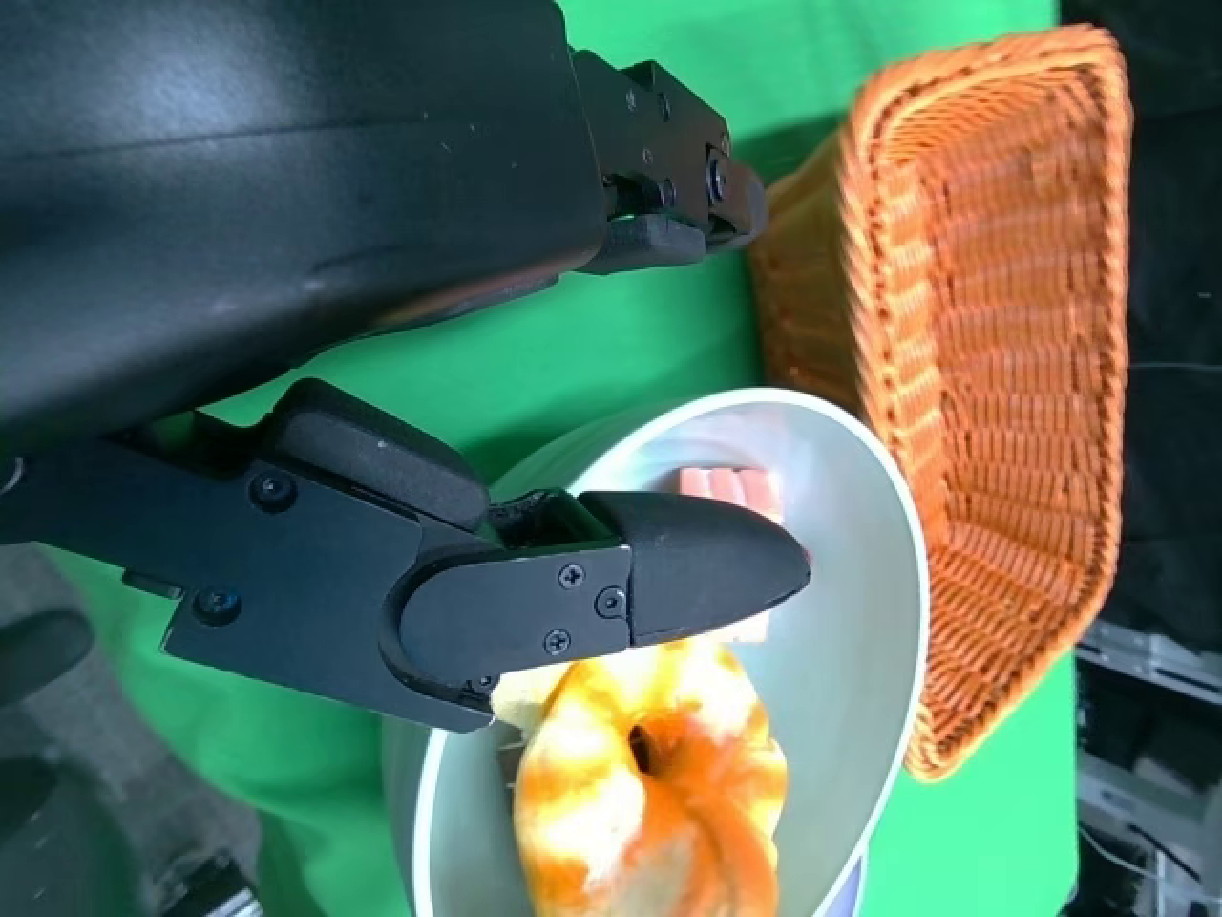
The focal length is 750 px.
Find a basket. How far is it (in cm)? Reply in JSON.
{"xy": [993, 344], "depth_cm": 38.2}
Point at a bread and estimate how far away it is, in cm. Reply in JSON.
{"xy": [650, 812], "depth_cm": 21.4}
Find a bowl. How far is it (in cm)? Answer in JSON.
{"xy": [869, 575], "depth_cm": 26.7}
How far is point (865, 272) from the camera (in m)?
0.23
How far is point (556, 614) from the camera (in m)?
0.10
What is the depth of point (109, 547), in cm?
7.4
